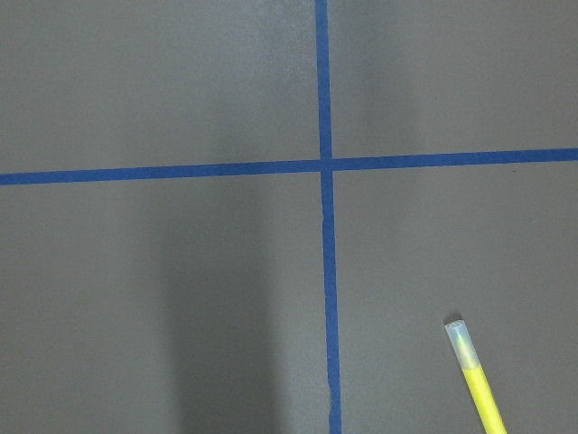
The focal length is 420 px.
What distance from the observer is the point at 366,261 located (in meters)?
0.348

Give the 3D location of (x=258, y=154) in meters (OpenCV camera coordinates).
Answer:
(-0.026, -0.052, 0.353)

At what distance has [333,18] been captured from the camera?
35.1 centimetres

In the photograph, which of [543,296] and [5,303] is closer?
[543,296]

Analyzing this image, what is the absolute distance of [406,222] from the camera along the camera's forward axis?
346mm

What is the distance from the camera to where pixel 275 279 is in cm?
35.2

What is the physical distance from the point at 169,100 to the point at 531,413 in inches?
15.71

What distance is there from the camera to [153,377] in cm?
35.6

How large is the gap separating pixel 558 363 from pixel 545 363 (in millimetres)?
11

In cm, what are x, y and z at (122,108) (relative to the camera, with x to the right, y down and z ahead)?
(-14.4, -9.2, 36.0)

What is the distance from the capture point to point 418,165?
0.346m

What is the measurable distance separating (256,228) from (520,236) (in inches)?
8.60

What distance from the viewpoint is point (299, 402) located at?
350 millimetres

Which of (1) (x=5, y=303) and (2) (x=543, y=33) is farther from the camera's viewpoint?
(1) (x=5, y=303)

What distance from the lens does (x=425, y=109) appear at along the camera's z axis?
13.62 inches

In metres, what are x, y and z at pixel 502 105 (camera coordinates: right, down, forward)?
(0.176, -0.091, 0.343)

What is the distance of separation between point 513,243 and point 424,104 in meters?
0.136

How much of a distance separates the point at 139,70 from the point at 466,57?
0.276 m

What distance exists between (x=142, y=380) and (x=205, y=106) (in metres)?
0.241

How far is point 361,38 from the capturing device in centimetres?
34.9
